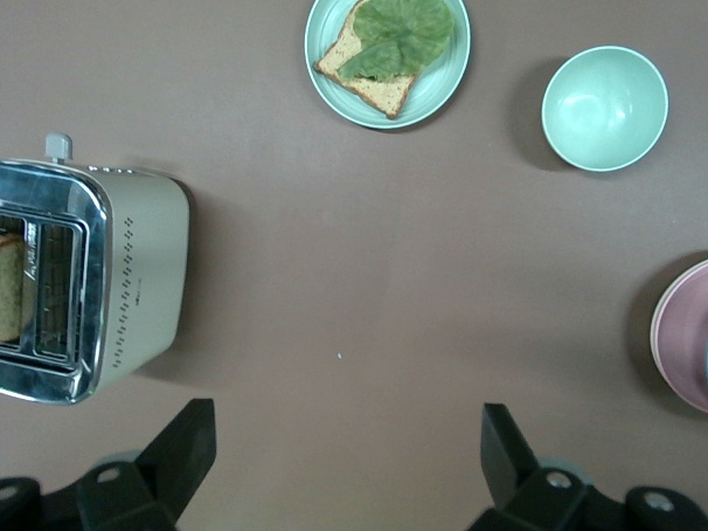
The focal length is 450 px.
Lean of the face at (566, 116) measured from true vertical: 75 deg
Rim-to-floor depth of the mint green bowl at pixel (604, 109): 3.3 centimeters
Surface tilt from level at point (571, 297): 0 deg
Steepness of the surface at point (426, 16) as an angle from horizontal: 1 deg
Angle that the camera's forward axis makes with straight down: 12 deg
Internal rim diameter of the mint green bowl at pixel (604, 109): 12.5 centimeters
